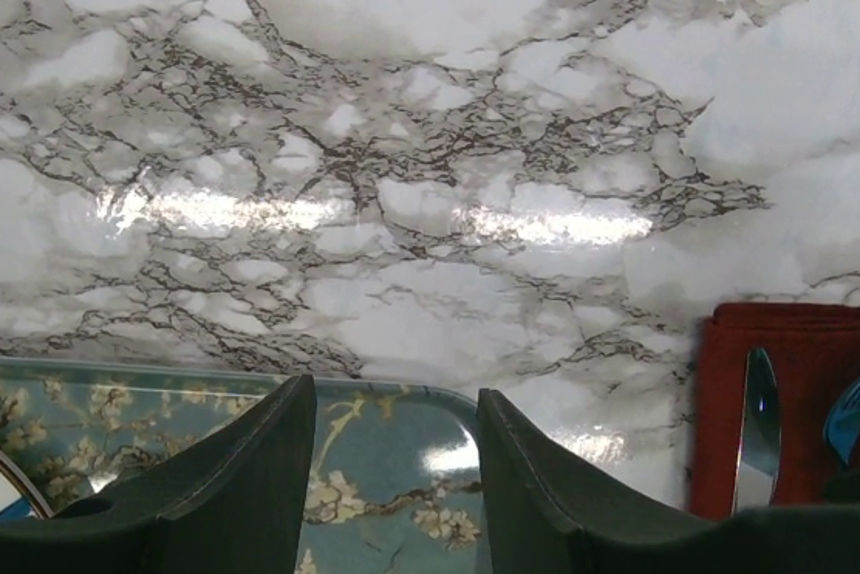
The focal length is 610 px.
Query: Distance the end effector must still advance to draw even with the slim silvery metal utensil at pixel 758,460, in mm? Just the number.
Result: 51
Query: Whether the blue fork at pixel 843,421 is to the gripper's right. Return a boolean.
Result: True
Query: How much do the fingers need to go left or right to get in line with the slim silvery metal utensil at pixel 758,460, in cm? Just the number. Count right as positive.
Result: +16.5
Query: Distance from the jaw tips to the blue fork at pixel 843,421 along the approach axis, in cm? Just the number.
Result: 6.3
